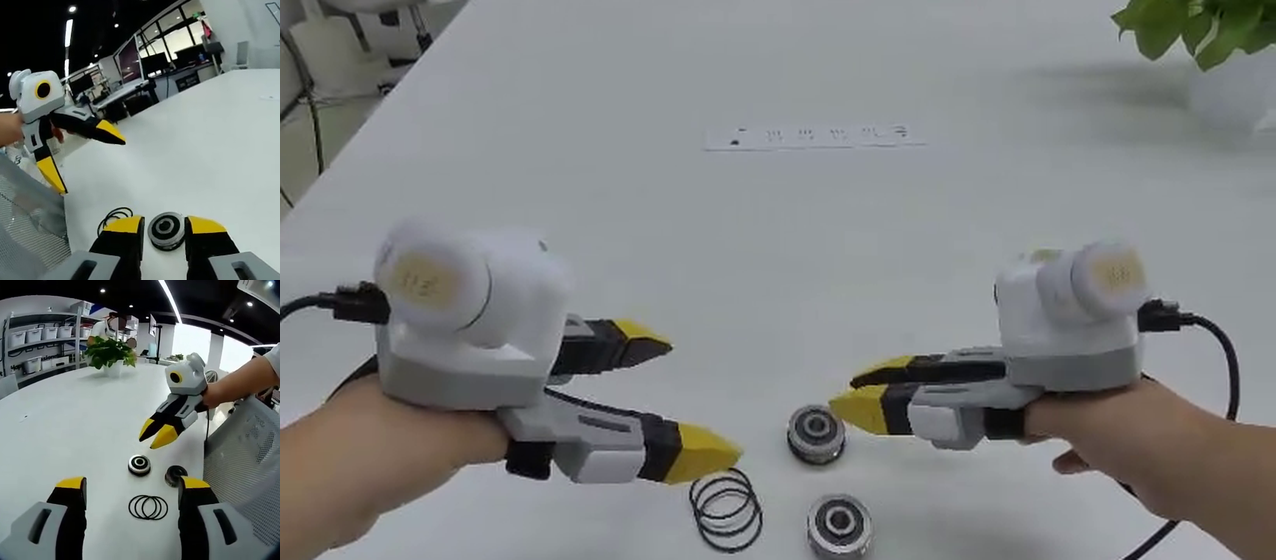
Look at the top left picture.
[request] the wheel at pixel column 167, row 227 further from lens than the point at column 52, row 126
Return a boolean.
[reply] False
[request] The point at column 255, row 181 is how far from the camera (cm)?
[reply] 16.0 cm or so.
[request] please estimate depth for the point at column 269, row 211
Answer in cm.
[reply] About 11.6 cm from the camera.
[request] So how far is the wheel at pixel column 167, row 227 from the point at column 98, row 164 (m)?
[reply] Around 0.284 m.
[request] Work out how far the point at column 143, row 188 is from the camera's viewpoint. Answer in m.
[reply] It's roughly 0.249 m from the lens.
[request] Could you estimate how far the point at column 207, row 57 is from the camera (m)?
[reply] Approximately 2.097 m.
